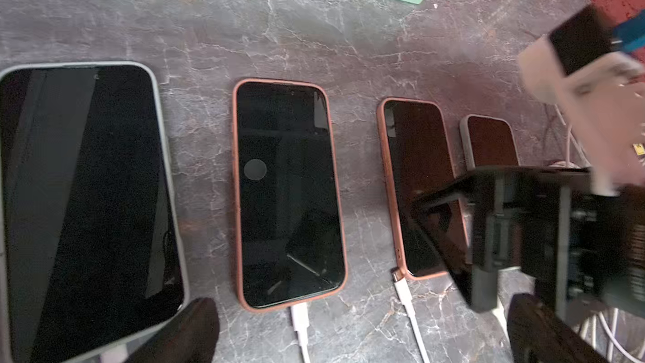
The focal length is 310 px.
Right or left: which way to slide the gripper toward the phone located at column 90, row 245?
left
Is my end effector aligned on the slim rectangular salmon-cased smartphone located at column 416, row 149 inside 30 millimetres? Return a boolean.
false
How far into the scene is the slim rectangular salmon-cased smartphone located at column 416, row 149, counting from the camera? Roughly is fine. Write numbers in words.
two hundred eighty-seven millimetres
With 40 millimetres more along my pointing direction, would I still be short of the phone located at column 90, row 245? Return a boolean.
true
